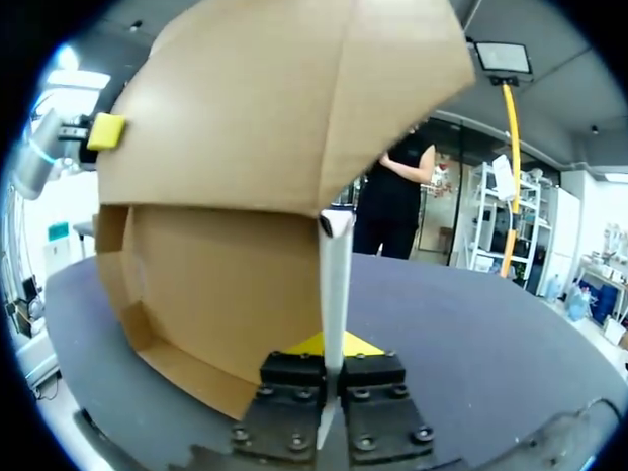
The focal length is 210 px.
1. how much deeper in the frame is pixel (477, 205) than pixel (442, 279)
2.25 m
2. how much deeper in the frame is pixel (460, 347) than pixel (339, 358)
0.12 m
3. how much deeper in the frame is pixel (475, 132) than pixel (365, 251)
1.28 m
4. Estimate depth: pixel (432, 230).
3.22 m
5. Distance from pixel (339, 358) to pixel (477, 205)?
3.77 m
6. how far pixel (475, 132) from pixel (365, 251)
3.42 m
